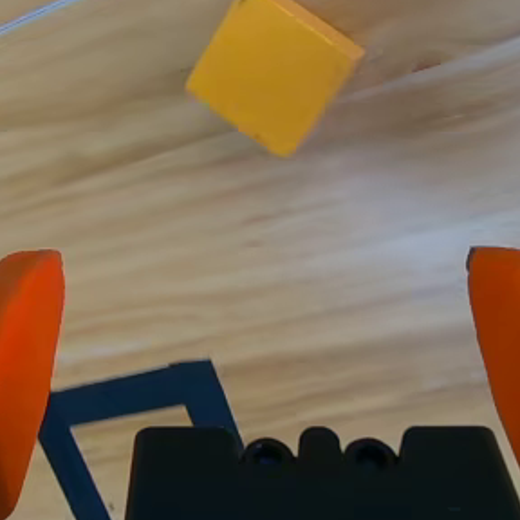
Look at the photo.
(1) Could you tell me whether the yellow cube would fit into a gap 20 mm wide? (yes/no)
Solution: no
(2) Depth estimate for the yellow cube, please.
Solution: 215 mm
